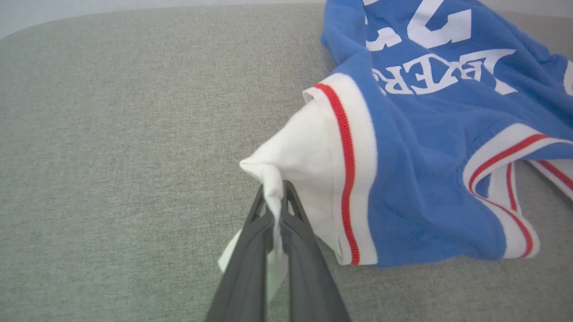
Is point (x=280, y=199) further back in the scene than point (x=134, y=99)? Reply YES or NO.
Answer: NO
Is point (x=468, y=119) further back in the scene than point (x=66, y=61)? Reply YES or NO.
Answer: NO
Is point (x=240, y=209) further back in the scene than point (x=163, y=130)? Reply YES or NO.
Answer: NO
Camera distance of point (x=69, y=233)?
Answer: 12.2 cm
